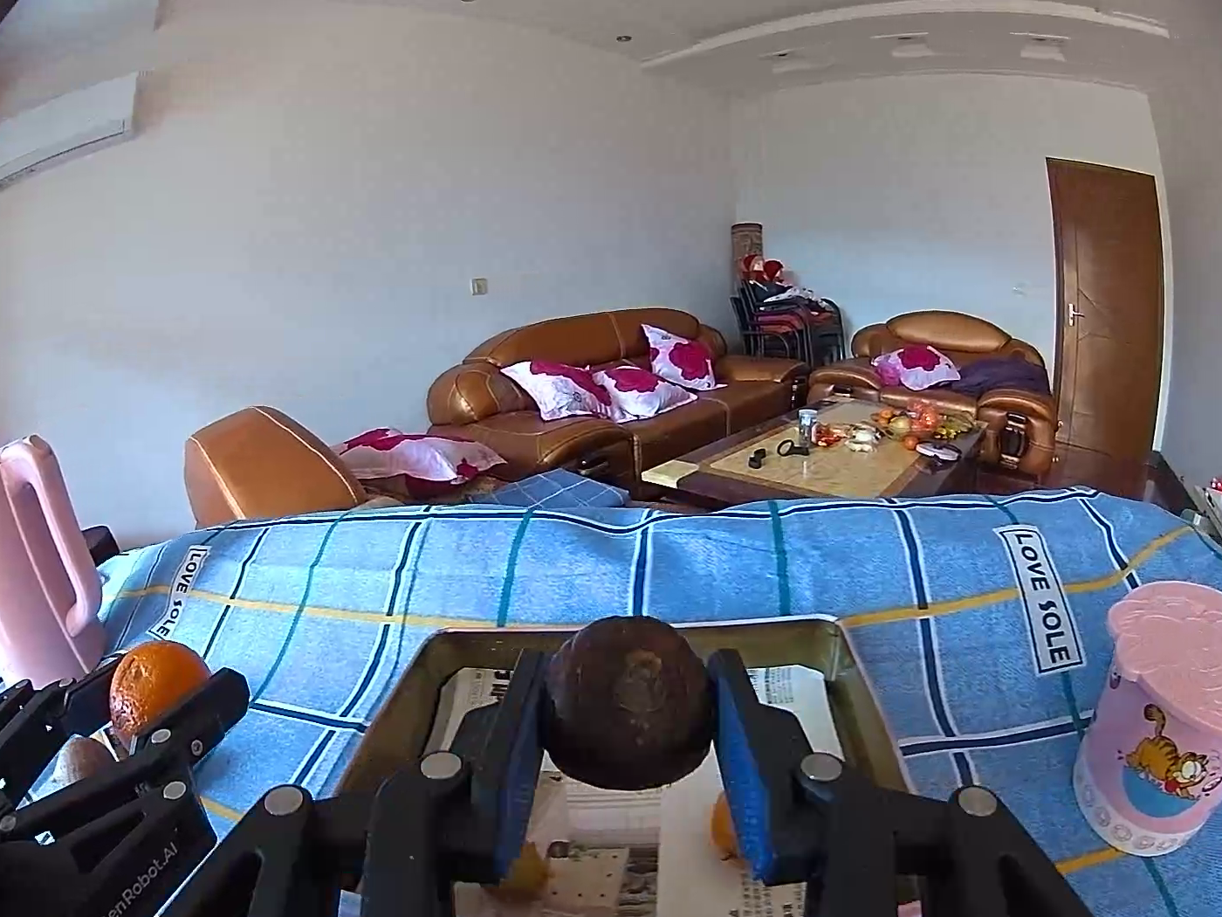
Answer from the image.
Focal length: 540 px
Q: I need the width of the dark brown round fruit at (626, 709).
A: 3.3 cm.
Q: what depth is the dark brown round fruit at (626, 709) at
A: 9.7 cm.
